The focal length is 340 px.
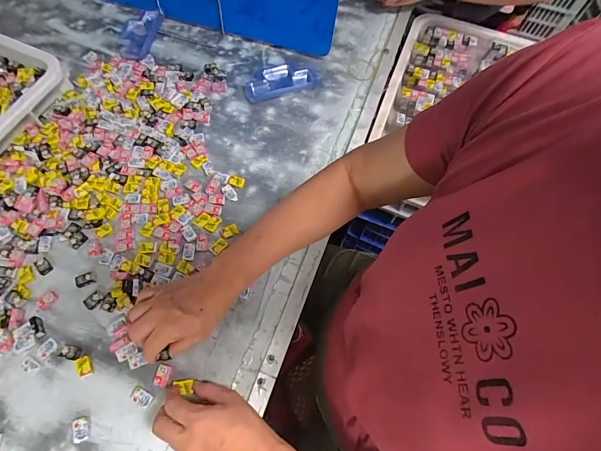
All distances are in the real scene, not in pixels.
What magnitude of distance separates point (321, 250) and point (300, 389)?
0.875 ft

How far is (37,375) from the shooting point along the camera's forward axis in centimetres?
43.6

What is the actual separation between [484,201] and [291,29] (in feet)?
2.00

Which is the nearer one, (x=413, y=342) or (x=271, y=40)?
(x=413, y=342)

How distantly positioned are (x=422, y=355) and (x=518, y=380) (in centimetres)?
7.1

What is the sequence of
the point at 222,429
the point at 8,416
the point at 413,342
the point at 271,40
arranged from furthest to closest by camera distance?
the point at 271,40
the point at 8,416
the point at 222,429
the point at 413,342

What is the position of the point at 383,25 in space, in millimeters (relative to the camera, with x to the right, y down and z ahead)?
(185, -449, 778)

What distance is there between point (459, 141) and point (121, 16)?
0.78 m

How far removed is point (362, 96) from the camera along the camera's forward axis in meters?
0.68

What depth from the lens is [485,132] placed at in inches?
10.23

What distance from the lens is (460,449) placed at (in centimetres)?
23.0

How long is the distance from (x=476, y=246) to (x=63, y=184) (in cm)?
58.8

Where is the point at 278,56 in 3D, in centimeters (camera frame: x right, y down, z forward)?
(-4.7, -35.2, 71.0)

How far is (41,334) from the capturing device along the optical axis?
45.5 cm

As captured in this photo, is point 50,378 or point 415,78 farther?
point 415,78

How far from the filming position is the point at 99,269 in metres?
0.49

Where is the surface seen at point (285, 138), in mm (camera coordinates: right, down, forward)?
(-29, -159, 623)

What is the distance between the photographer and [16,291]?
1.536ft

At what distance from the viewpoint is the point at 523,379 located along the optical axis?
204 mm

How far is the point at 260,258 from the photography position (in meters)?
0.43

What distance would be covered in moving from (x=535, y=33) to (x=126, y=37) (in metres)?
1.67

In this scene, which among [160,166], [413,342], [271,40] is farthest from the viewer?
[271,40]

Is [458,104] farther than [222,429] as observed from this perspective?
No
